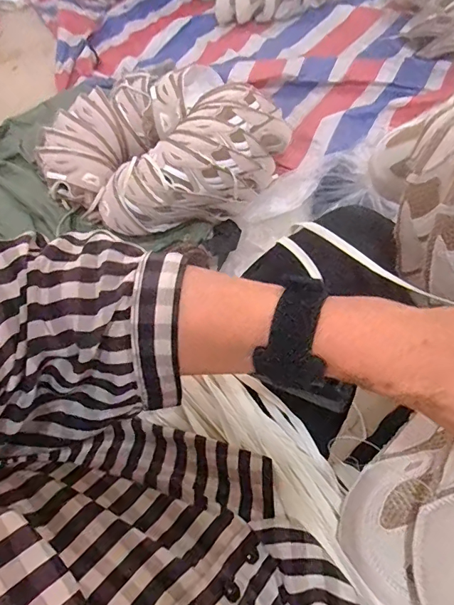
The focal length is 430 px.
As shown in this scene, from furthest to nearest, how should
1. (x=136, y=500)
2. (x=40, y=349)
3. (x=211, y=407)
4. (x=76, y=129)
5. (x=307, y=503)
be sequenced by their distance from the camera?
(x=76, y=129) > (x=211, y=407) > (x=307, y=503) > (x=136, y=500) > (x=40, y=349)

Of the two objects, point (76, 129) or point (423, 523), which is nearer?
point (423, 523)

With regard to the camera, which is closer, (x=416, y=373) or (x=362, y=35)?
(x=416, y=373)

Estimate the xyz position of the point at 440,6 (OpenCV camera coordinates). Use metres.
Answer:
(0.494, -0.688, 1.001)

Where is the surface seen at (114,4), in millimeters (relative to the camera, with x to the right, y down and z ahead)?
(-361, -958, 1389)

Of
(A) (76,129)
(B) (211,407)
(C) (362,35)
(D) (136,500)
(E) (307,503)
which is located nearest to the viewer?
(D) (136,500)

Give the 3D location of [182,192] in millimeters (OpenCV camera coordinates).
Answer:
(-88, -217, 851)

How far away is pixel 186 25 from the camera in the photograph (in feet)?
4.416

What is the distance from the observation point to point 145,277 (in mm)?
223

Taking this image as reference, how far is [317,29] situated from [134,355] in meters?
1.346

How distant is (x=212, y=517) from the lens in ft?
0.893

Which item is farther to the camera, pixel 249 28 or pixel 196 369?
pixel 249 28

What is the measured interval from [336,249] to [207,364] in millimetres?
261

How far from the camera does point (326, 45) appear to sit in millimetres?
1194

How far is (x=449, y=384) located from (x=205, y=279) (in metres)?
0.122

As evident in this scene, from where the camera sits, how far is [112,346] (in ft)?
0.740

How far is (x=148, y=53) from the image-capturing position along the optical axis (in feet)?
4.309

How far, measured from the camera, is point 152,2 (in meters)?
1.383

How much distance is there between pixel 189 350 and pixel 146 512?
117 millimetres

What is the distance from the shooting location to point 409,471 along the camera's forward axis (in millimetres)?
279

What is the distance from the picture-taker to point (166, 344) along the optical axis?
0.738 feet

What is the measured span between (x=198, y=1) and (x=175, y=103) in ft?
2.368

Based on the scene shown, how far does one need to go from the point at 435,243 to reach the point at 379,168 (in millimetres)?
184
